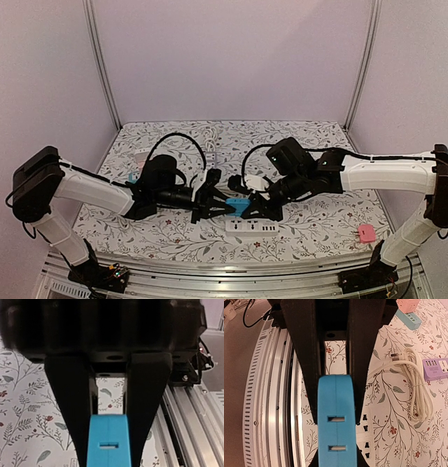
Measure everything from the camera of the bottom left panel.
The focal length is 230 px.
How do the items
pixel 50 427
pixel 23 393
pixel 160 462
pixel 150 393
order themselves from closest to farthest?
pixel 150 393, pixel 160 462, pixel 50 427, pixel 23 393

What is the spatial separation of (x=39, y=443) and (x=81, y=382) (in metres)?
0.242

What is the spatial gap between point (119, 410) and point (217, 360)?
0.309 metres

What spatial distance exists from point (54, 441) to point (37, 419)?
0.055m

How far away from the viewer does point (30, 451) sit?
301mm

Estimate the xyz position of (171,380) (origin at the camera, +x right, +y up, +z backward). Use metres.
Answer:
(0.115, 0.006, -0.437)

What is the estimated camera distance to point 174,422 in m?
0.367

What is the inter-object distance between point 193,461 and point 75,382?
25.6cm

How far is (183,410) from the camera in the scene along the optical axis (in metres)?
0.386

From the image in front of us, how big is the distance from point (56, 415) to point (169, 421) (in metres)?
0.183

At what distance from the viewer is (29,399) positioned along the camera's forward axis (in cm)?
39.1

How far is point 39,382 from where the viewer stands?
433 millimetres

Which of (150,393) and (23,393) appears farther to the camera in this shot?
(23,393)

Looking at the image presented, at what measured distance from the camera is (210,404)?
0.396m

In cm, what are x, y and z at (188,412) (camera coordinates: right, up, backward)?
(13.0, -5.0, -37.9)

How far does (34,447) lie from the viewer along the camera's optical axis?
0.308 m

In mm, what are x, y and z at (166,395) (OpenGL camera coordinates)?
(99, -23, -419)

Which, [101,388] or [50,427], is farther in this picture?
[101,388]

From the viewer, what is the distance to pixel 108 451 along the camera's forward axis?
0.280 feet

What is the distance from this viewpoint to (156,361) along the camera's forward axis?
0.341 ft

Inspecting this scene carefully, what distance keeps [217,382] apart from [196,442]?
0.601 ft

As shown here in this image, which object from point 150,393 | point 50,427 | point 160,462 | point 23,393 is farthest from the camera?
point 23,393
